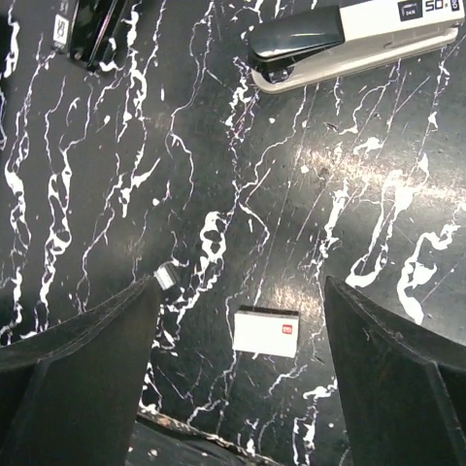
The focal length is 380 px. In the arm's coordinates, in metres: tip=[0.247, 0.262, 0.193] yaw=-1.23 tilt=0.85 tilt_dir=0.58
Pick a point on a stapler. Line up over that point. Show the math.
Stapler: at (89, 29)
Spot straight below the gripper: (296, 250)
Offset right in the picture ≈ -0.179 m
Offset up in the picture ≈ 0.192 m
Picture right, in the arm's axes = (cos(yaw), sin(yaw)) = (cos(-1.23), sin(-1.23)) = (0.334, -0.942)
Picture up, in the arm's axes = (-sin(yaw), cos(yaw)) = (0.942, 0.334)
Move = offset right · picture right + offset up · picture up = -0.179 · (0.334, -0.942) + 0.192 · (0.942, 0.334) = (0.121, 0.233) m
New position = tip + move = (0.247, 0.262) + (0.121, 0.233) = (0.368, 0.495) m
Distance to move = √(0.121² + 0.233²) = 0.263 m
Already lined up (within 0.02 m)? 0.263 ≥ 0.02, so no
